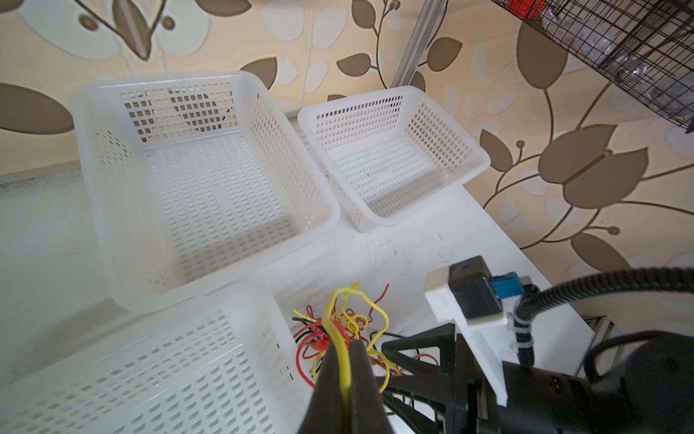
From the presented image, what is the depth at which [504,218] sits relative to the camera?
0.63 meters

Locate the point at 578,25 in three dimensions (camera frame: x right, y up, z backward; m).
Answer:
(0.303, 0.234, -0.316)

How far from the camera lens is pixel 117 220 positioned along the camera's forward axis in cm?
27.4

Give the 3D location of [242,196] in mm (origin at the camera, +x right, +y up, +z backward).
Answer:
(-186, 34, -431)

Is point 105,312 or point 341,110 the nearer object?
point 105,312

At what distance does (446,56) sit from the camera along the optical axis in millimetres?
615

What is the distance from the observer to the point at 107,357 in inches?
8.16

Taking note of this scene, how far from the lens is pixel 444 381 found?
19.1 cm

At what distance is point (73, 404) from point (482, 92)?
2.617 ft

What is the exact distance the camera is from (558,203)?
1.723 feet

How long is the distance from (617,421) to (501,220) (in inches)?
22.57

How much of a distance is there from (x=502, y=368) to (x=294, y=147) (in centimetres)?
36.1

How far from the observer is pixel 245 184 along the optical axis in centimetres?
44.4

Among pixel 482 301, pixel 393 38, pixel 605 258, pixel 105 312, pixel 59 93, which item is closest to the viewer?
pixel 482 301

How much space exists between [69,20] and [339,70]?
1.460ft

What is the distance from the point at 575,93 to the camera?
44.9 centimetres

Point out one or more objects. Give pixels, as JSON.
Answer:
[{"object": "yellow cable", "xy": [334, 319]}]

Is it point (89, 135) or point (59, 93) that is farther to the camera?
point (59, 93)
